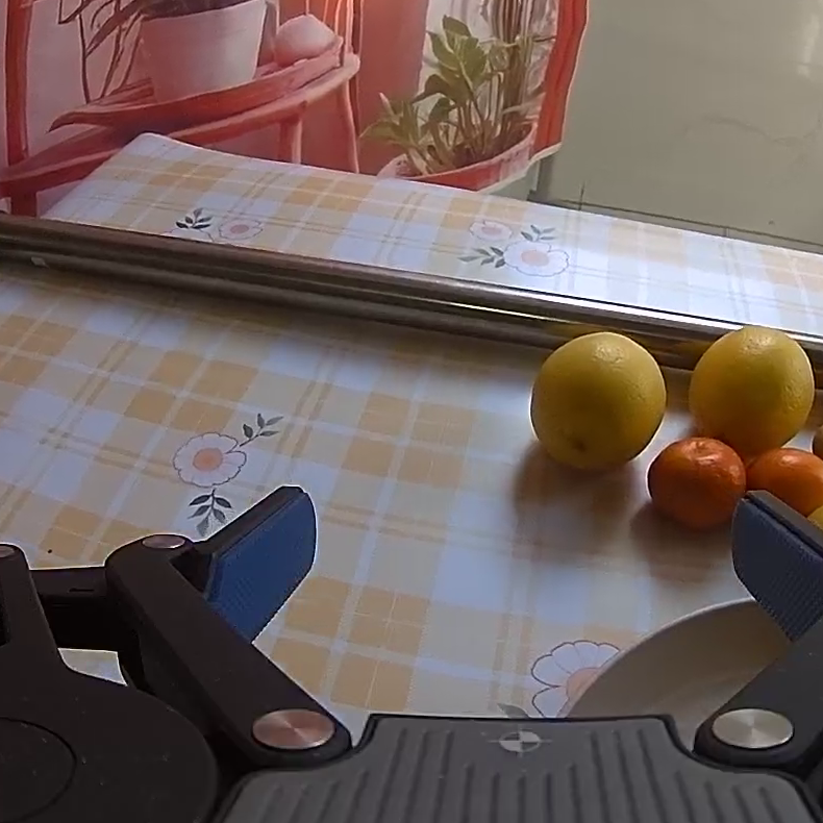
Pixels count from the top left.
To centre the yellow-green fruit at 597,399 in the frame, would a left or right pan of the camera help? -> right
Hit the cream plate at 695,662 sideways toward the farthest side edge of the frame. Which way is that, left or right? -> left
